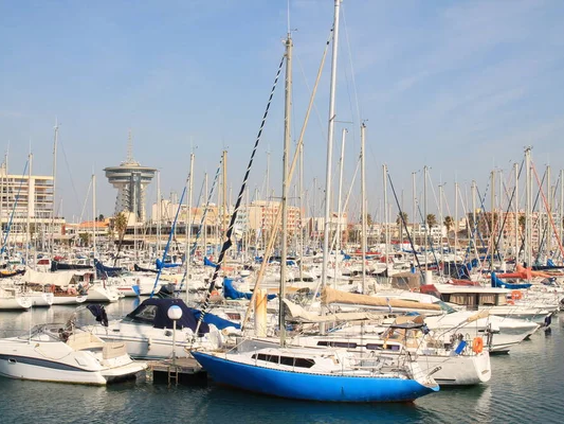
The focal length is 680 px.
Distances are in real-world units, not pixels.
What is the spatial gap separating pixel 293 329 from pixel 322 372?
6407 mm

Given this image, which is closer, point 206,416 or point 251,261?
point 206,416

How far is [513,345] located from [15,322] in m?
29.9

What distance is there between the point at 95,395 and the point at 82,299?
29470 millimetres

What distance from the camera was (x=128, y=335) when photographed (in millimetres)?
28178

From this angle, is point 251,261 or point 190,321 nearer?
point 190,321

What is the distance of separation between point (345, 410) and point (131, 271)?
48645mm

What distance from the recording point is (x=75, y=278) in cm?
5799

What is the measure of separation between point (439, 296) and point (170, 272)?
33958 millimetres

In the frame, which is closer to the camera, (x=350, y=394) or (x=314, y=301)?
(x=350, y=394)

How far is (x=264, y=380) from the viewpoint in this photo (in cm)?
2309

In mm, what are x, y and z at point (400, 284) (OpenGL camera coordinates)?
(7413, -4536, -42342)

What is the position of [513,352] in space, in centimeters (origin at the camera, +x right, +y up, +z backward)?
(1129, -683, -3301)

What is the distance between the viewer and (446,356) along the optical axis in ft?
81.0

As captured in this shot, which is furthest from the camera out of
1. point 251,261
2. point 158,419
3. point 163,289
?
point 251,261

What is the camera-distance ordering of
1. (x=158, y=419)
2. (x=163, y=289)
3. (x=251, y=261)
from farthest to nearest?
(x=251, y=261), (x=163, y=289), (x=158, y=419)

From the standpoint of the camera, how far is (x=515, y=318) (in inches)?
1446

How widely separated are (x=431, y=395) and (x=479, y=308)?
14.1 metres

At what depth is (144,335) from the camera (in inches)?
1103

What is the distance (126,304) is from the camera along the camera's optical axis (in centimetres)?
5383

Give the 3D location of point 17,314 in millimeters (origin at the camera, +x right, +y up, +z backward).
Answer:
(-18405, -7106, -46990)

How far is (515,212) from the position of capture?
65.7 meters

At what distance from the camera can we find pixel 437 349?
25241mm
